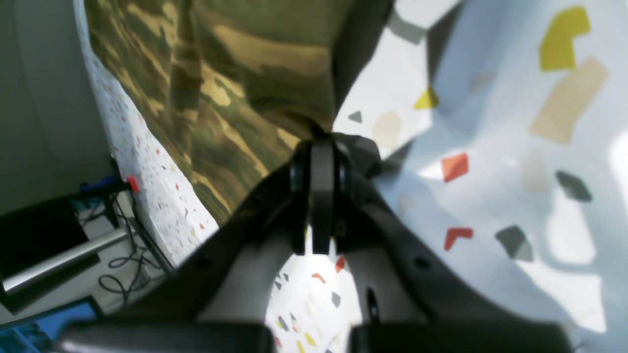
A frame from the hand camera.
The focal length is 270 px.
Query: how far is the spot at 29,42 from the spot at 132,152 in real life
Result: About 26.3 cm.
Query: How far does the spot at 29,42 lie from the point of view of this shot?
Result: About 43.0 cm.
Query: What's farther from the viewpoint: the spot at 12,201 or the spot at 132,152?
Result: The spot at 12,201.
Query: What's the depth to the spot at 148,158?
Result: About 35.3 cm.
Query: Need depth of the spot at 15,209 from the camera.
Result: About 52.7 cm.
